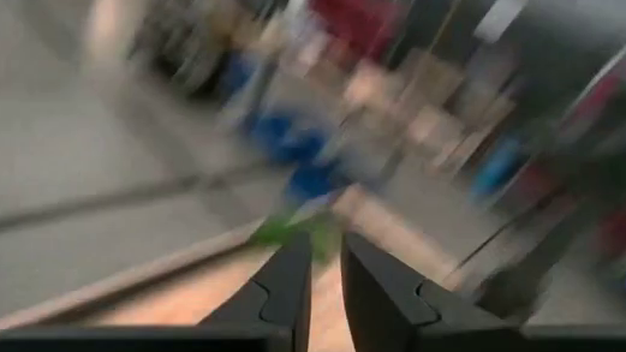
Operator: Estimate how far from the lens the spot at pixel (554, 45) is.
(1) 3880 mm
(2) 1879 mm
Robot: (1)
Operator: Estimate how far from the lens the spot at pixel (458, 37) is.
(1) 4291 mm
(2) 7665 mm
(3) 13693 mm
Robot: (1)
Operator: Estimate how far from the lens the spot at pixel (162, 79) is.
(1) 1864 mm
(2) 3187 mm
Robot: (2)
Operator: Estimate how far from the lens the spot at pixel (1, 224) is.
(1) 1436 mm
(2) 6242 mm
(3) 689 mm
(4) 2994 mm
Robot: (1)
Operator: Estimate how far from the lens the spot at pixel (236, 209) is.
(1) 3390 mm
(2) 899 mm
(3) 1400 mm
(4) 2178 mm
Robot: (4)
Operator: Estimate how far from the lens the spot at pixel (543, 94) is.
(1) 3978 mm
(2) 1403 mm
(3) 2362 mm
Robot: (1)
